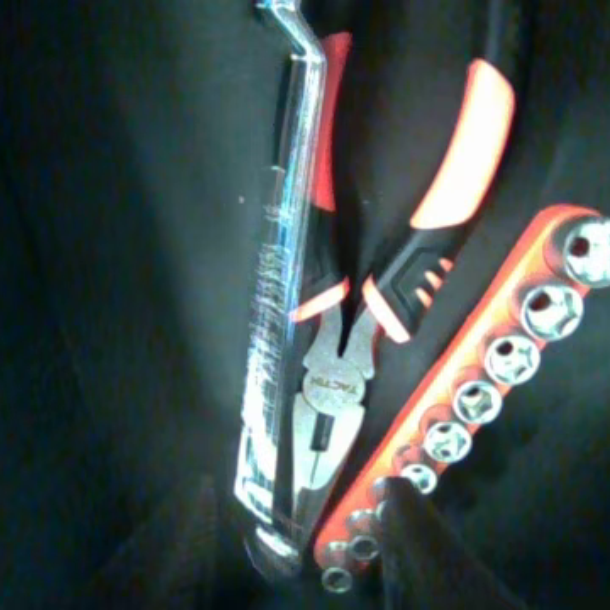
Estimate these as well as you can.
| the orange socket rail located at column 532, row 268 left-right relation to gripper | Right. |
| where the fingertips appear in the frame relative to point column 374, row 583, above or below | Above. |
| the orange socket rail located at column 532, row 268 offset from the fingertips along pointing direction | 5.2 centimetres. |
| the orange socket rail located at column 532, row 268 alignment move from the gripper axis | 5.7 centimetres right, 2.4 centimetres up. |
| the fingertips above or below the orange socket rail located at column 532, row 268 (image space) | Below. |
